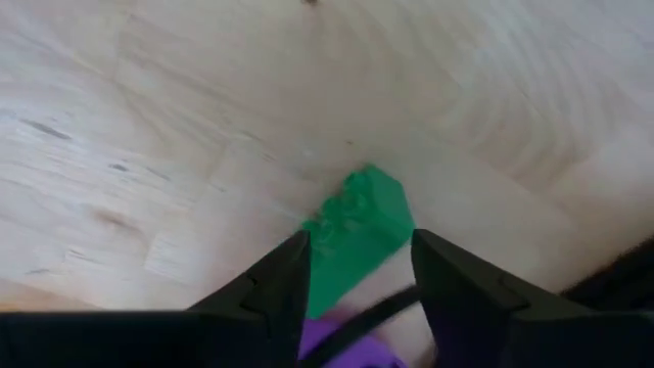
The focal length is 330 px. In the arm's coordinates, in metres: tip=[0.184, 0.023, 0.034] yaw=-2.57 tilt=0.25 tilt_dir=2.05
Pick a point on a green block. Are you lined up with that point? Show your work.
Green block: at (362, 226)
Spot straight below the gripper: (358, 217)
Gap right in the image ≈ 0.001 m
Gap up in the image ≈ -0.001 m
Image right, in the arm's axes = (cos(yaw), sin(yaw)) = (cos(-2.57), sin(-2.57)) = (-0.841, -0.541)
Image up, in the arm's axes = (-sin(yaw), cos(yaw)) = (0.541, -0.841)
Move = gap right × image right + gap up × image up = 0.001 × (-0.841, -0.541) + (-0.001) × (0.541, -0.841) = (-0.001, 0.000) m
Target = tip + move = (0.184, 0.023) + (-0.001, 0.000) = (0.183, 0.023) m
Length of the move = √((-0.001)² + 0.000²) = 0.001 m
Lined up (within 0.02 m)? 0.001 < 0.02, so yes
